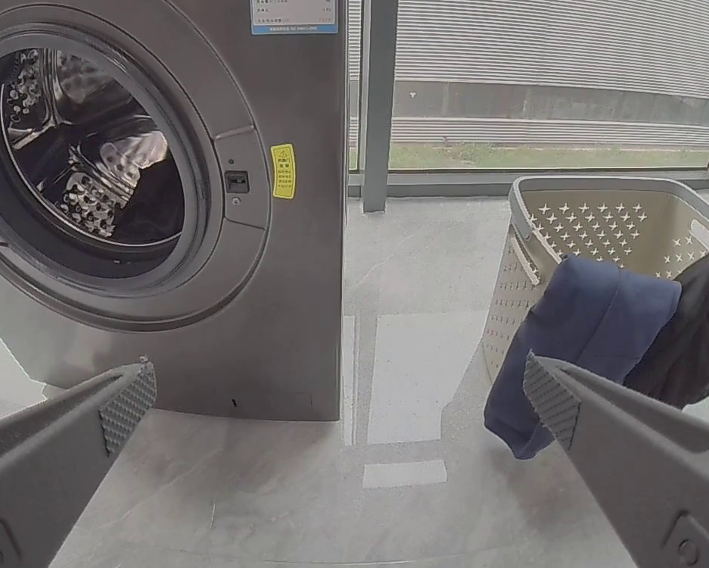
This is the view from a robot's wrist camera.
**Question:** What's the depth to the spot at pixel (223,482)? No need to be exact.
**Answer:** 59 cm

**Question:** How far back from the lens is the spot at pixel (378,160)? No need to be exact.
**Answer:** 102 cm

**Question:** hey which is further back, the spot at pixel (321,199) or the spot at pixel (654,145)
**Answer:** the spot at pixel (654,145)

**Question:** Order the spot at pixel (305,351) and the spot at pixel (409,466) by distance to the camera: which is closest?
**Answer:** the spot at pixel (305,351)

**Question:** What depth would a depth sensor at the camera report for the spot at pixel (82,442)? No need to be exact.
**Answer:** 7 cm

